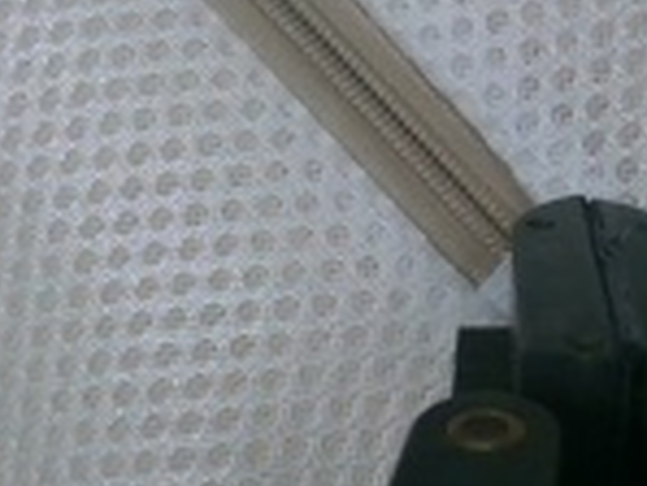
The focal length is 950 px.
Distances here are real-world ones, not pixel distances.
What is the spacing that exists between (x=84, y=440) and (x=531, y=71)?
0.242ft

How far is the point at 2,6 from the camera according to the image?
13.6 cm

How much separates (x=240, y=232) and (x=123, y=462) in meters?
0.033

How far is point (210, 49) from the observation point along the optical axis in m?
0.126

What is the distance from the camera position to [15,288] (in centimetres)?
13.4

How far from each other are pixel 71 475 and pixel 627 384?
8.3cm

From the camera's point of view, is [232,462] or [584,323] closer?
[584,323]

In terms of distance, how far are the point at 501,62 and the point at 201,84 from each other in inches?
1.53

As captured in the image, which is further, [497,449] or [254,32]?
[254,32]

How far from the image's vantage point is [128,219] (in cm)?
12.9

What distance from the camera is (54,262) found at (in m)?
0.132

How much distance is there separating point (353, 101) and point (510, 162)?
0.070 feet

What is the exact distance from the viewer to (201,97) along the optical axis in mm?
126

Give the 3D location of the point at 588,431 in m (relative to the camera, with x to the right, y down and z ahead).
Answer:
(0.021, 0.015, 0.072)

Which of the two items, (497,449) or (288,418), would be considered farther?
(288,418)

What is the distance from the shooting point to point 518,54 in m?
0.113

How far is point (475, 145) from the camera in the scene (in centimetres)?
11.4

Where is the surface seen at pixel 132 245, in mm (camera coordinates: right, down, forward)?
(-24, 0, 128)

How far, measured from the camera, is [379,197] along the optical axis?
118 mm

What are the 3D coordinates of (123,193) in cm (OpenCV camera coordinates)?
(-2.5, -0.7, 12.9)
